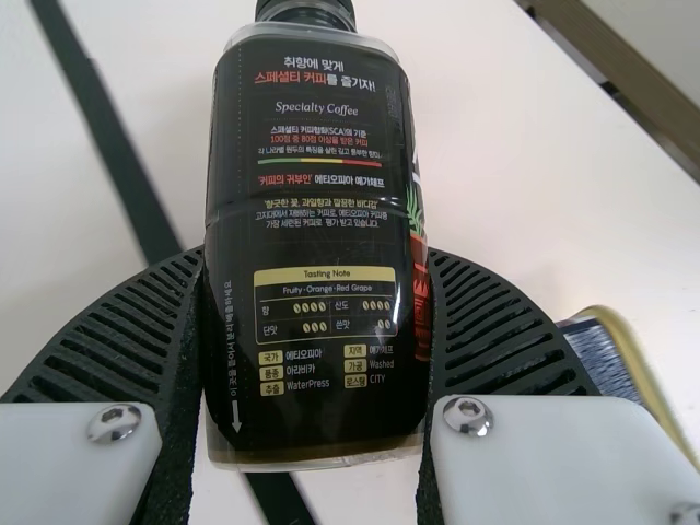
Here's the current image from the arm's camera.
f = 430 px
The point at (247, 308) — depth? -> 9.2 cm, roughly.
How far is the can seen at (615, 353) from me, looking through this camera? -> Somewhere near 15.8 cm.
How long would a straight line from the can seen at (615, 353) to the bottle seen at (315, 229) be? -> That's roughly 13.0 cm.
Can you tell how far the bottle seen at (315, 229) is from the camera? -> 9.5 cm from the camera.
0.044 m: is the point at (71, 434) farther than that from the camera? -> yes
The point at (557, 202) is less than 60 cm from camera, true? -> yes
